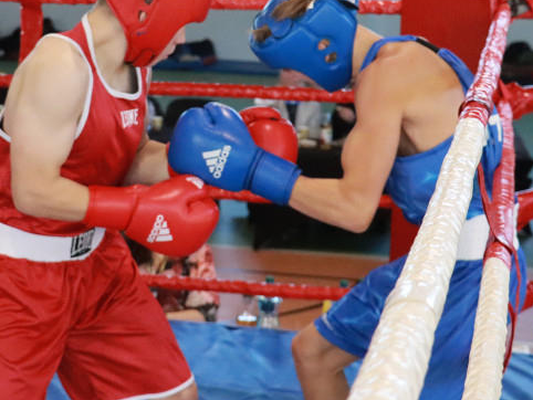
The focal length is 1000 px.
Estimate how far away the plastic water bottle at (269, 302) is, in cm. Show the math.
Endpoints: (269, 275), (269, 328)
Actual span ≈ 21.2 cm
Apparent span = 328 - 275 = 53 px
Distance = focal length * actual span / apparent span = 1000 * 21.2 / 53 = 400.0 cm
